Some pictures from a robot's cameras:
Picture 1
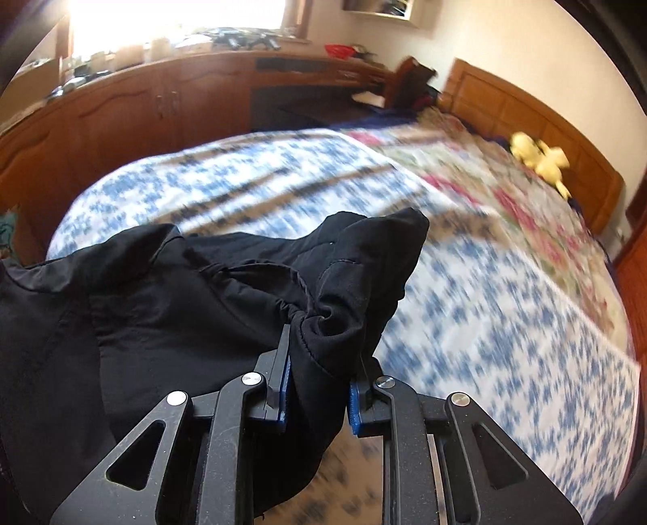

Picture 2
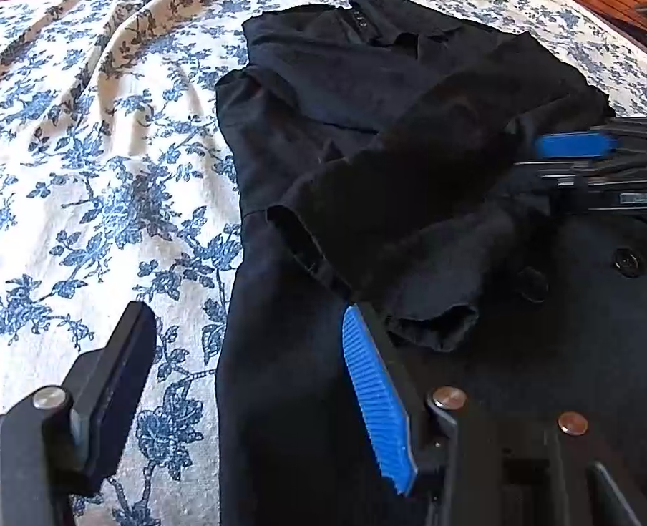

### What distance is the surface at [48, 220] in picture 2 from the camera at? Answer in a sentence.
It's about 21.8 cm away.

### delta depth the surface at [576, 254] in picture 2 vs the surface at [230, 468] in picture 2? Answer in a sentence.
That's about 11.8 cm.

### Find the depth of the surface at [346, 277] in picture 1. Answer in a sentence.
The depth is 9.9 cm.

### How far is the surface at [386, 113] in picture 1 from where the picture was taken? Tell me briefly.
Around 93.7 cm.

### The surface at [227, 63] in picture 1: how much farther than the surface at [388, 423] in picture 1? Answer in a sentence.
The surface at [227, 63] in picture 1 is 62.5 cm farther back.

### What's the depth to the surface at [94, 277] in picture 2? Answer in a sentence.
The surface at [94, 277] in picture 2 sits about 19.4 cm away.

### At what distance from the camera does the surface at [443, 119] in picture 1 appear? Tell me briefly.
109.1 cm, roughly.

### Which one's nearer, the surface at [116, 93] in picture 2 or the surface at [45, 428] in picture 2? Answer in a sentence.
Pretty sure it's the surface at [45, 428] in picture 2.

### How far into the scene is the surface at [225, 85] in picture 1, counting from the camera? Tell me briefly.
About 75.2 cm from the camera.

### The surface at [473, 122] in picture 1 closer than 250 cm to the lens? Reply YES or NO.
YES

